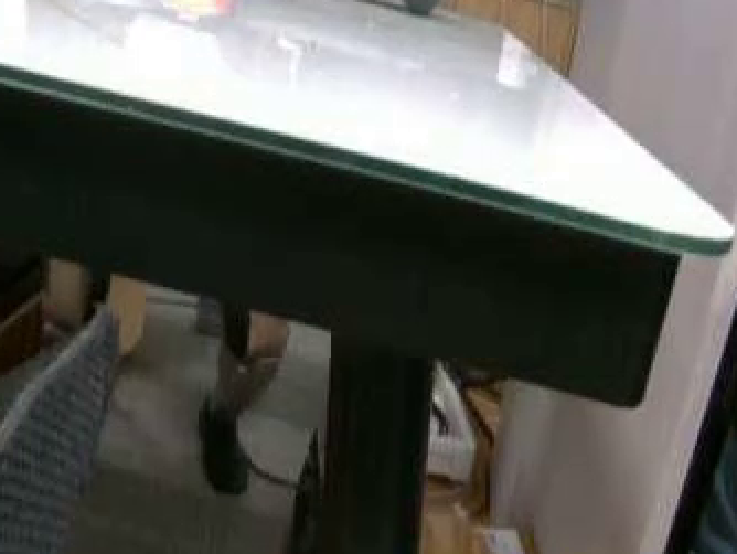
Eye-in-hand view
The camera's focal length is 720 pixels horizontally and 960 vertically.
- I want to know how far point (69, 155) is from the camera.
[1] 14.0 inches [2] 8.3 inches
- [2]
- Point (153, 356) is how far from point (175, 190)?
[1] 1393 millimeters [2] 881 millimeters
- [1]
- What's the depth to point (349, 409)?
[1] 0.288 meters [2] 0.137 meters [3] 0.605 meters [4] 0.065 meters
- [1]
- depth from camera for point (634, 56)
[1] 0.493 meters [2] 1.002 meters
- [2]
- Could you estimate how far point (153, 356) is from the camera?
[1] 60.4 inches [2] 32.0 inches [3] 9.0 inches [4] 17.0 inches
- [1]
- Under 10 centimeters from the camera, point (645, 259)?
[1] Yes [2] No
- [2]
